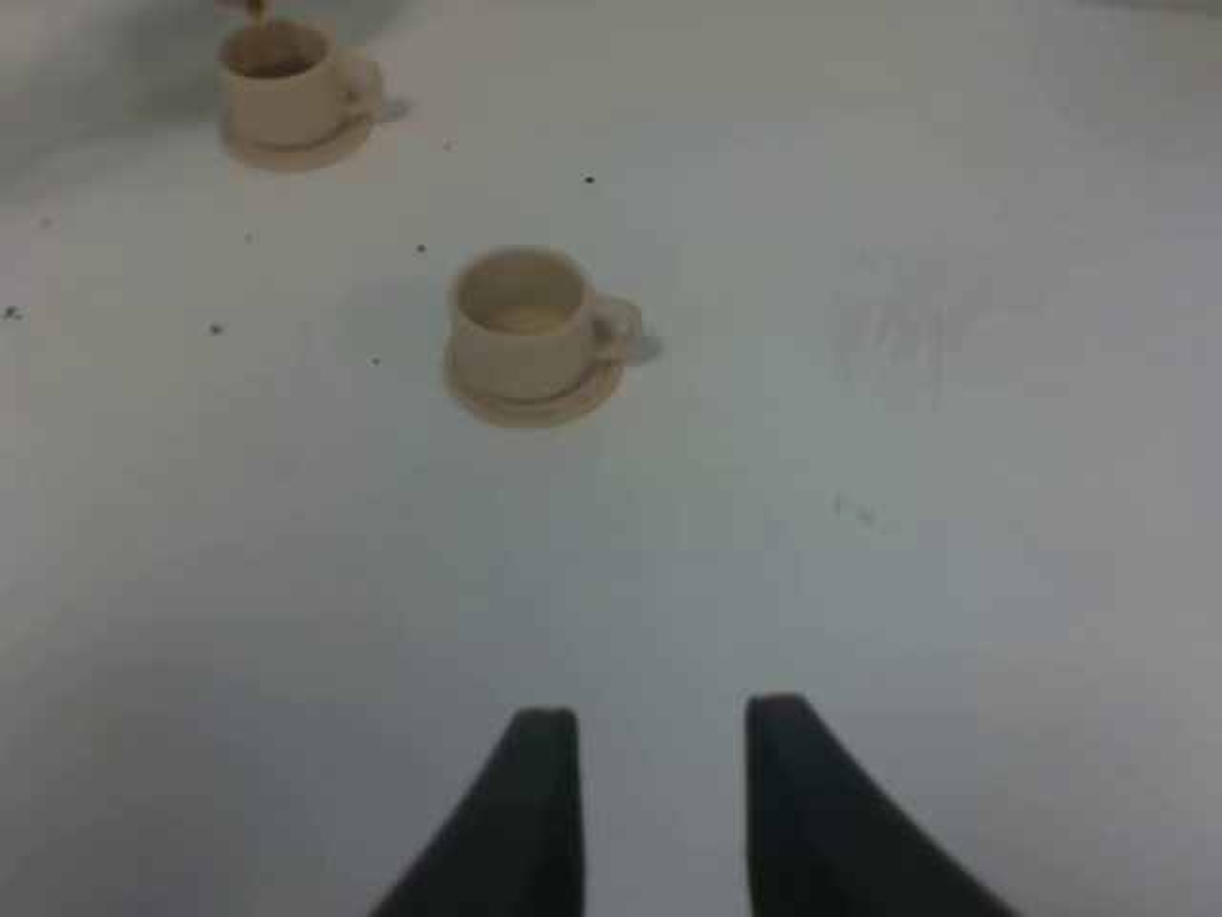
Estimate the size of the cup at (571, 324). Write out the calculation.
Physical span: about 7.7 cm
Endpoints: (453, 324), (642, 324)
Span in the image = 642 - 453 = 189 px
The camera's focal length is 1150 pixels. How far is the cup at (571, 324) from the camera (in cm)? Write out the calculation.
Depth = focal length * physical span / span in the image = 1150 * 7.7 / 189 = 46.9 cm
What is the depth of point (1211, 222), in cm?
53.2
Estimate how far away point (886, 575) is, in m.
0.412
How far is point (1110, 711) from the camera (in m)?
0.109
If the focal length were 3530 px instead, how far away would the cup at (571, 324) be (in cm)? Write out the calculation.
Depth = focal length * physical span / span in the image = 3530 * 7.7 / 189 = 143.8 cm
